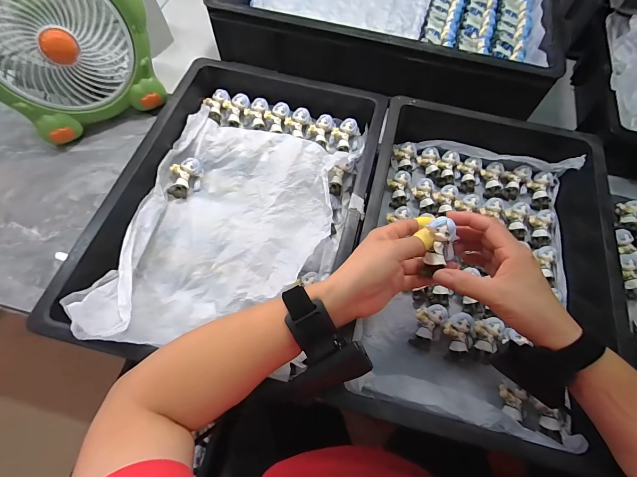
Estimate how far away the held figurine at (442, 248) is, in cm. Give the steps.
Edge pixels: (437, 217), (432, 274)
Real span ≈ 6.0 cm
Apparent span = √((437 - 432)² + (274 - 217)²) = 57 px
Focal length ≈ 320 px
Distance = focal length × real span / apparent span = 320 × 6.0 / 57 = 33.7 cm
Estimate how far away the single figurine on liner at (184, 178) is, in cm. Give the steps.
Edge pixels: (185, 159), (185, 199)
Real span ≈ 5.8 cm
Apparent span = 199 - 159 = 40 px
Distance = focal length × real span / apparent span = 320 × 5.8 / 40 = 46.4 cm
